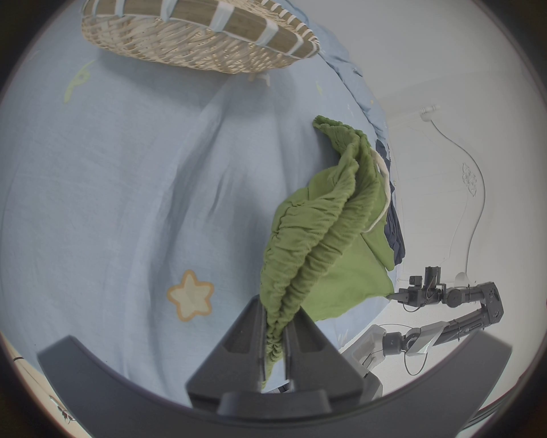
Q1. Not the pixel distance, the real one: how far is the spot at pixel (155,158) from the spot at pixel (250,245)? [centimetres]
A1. 10.4

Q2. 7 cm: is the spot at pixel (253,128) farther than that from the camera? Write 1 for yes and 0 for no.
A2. 1

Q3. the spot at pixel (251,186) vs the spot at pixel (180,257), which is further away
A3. spot at pixel (251,186)

